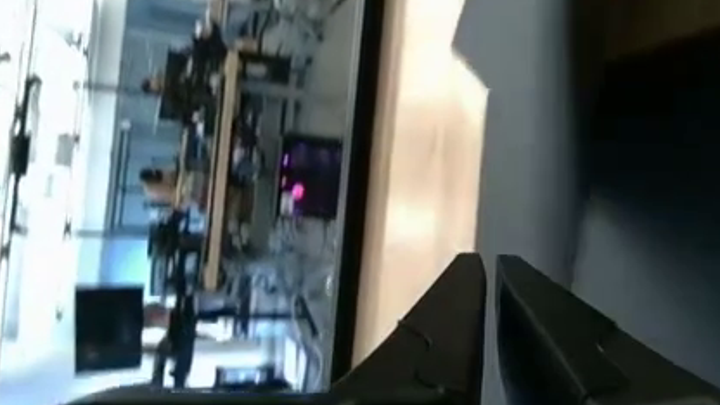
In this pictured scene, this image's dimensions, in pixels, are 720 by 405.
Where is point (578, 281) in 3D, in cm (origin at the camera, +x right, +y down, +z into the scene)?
(9.6, 3.5, 23.7)

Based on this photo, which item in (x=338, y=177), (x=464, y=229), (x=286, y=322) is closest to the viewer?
(x=464, y=229)

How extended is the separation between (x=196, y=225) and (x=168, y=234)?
169 millimetres

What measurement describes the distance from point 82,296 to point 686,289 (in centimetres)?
360.6

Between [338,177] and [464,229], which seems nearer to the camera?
[464,229]

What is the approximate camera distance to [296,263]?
13.321ft

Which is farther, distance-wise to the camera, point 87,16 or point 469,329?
point 87,16

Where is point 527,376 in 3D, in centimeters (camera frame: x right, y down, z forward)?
(2.3, 2.4, 7.5)

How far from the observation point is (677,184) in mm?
189

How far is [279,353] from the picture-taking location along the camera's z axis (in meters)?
4.24

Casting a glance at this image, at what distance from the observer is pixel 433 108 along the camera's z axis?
1.317 feet

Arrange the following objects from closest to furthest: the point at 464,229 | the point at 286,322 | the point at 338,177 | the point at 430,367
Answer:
the point at 430,367 < the point at 464,229 < the point at 338,177 < the point at 286,322

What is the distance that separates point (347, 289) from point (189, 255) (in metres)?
3.27

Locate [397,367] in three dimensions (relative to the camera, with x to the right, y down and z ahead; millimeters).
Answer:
(4, 18, 63)

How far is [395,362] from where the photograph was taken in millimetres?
64

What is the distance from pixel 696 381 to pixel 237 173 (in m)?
3.77

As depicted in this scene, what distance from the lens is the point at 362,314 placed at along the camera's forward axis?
0.52m

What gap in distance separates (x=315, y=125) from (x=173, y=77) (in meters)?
0.99

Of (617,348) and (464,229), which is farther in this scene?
(464,229)

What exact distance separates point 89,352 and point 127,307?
31.2cm

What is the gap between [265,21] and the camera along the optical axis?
489.4 cm

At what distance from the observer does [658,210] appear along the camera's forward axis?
0.20 m

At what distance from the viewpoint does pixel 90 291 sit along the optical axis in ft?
11.02
